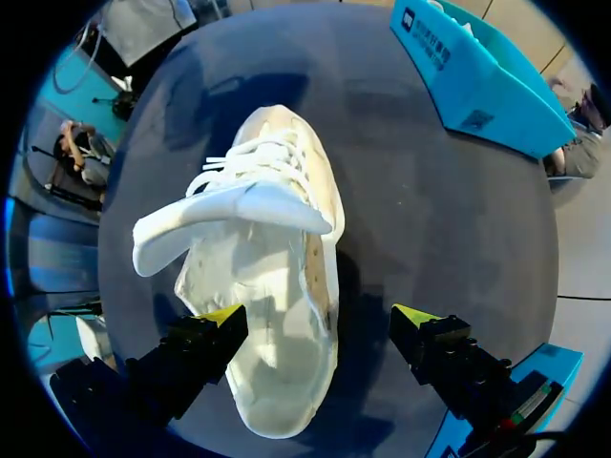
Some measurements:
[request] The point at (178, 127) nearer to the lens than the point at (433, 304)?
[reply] No.
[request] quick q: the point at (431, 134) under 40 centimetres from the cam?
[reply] Yes.
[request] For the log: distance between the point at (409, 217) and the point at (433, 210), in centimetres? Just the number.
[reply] 3.6
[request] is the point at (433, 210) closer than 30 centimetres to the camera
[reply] Yes.
